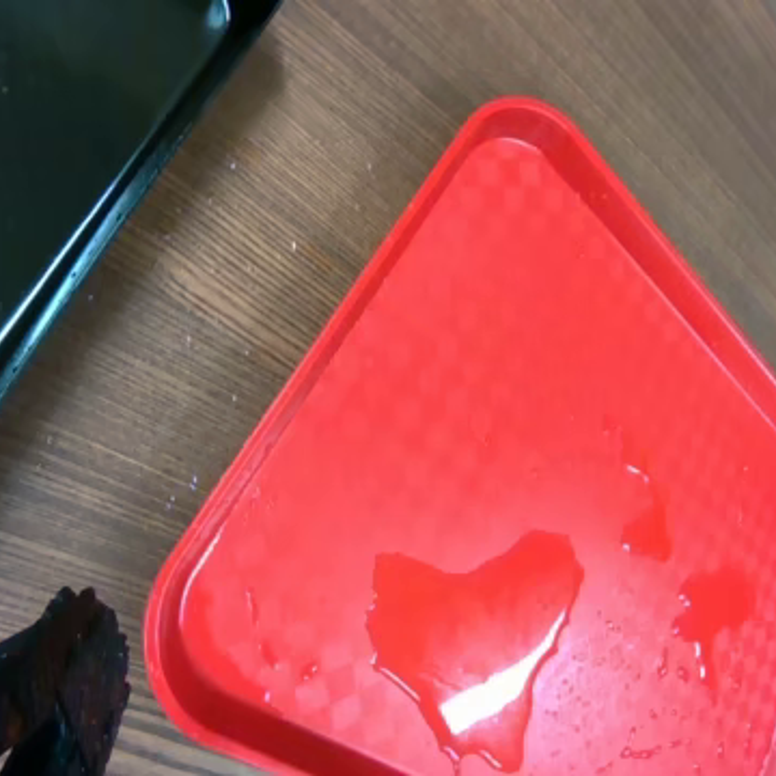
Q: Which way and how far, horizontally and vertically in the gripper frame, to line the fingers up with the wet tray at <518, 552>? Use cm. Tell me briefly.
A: Move the gripper 2.3 centimeters right and 14.0 centimeters down.
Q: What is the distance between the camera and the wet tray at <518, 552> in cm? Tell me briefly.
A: I'd say 32.7 centimeters.
